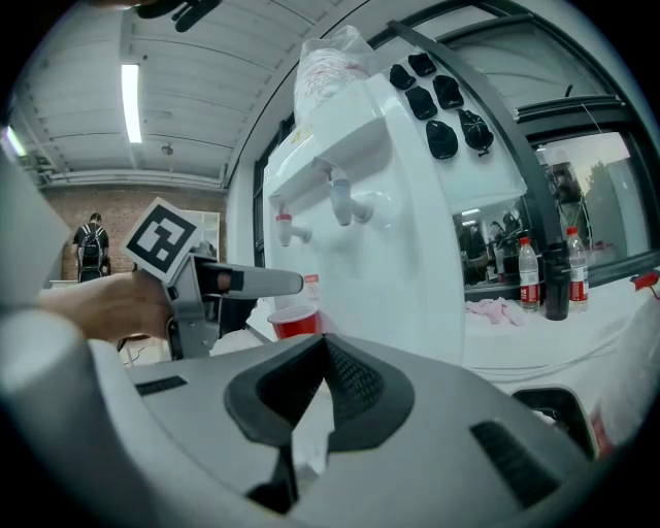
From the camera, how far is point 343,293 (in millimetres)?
209

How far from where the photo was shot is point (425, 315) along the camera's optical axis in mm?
137

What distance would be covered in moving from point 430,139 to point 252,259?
2.278 meters

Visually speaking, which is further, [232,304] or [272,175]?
[272,175]

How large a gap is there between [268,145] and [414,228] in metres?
2.761

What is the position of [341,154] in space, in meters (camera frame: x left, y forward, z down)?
(-0.018, 0.188, -0.143)

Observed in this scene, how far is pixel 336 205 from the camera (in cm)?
15.3

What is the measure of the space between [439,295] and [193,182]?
368.6 centimetres

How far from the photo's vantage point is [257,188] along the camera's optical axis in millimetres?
2248

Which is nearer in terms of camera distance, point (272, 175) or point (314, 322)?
point (314, 322)

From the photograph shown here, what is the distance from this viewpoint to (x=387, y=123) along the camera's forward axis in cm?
13.3

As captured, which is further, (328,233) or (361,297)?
(328,233)

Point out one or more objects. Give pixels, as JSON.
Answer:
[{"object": "marker cube", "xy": [162, 240]}]

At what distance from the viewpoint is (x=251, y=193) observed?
2200mm

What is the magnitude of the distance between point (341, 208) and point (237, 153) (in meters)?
3.082

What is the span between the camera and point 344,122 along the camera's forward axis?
0.162 m

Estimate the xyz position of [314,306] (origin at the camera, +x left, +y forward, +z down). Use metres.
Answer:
(0.024, 0.248, 0.077)

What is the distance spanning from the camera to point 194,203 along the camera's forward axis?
243.8 centimetres
